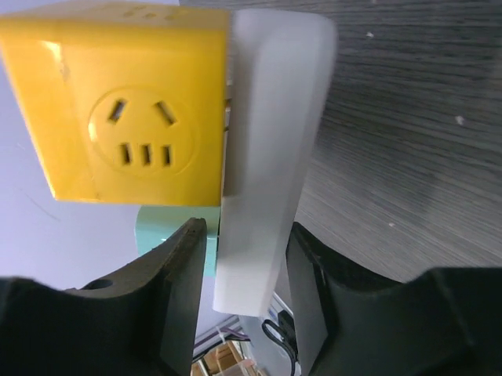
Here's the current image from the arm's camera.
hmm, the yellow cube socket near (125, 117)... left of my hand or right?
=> left
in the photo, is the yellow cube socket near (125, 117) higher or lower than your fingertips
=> higher
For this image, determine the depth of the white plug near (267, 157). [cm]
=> 11.1cm
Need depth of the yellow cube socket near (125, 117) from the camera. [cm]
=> 8.5cm
